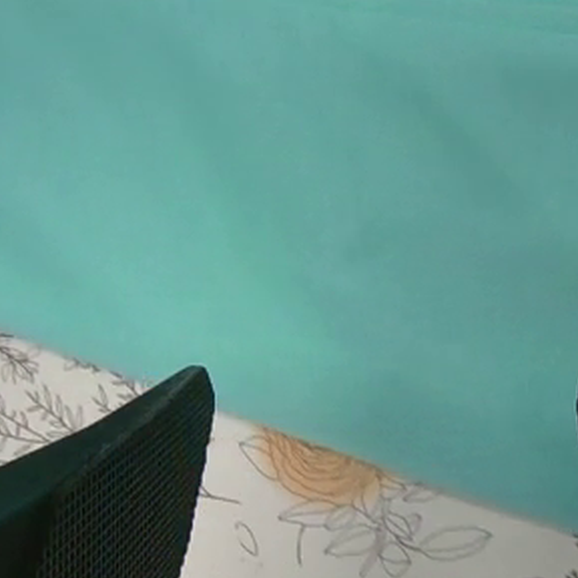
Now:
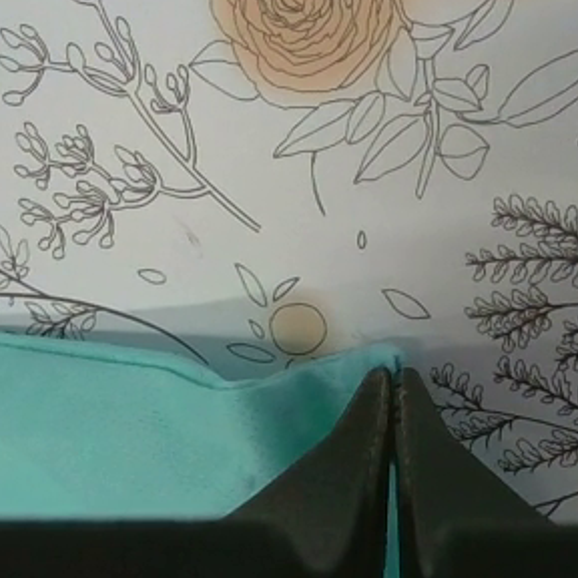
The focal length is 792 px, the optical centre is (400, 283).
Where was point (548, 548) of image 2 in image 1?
on the gripper
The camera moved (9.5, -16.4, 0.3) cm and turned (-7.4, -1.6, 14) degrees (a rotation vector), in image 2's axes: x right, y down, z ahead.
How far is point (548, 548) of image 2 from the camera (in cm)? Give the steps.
Match in image 1: it moves with the camera, so can't triangulate
Estimated depth ~ 3.3 cm
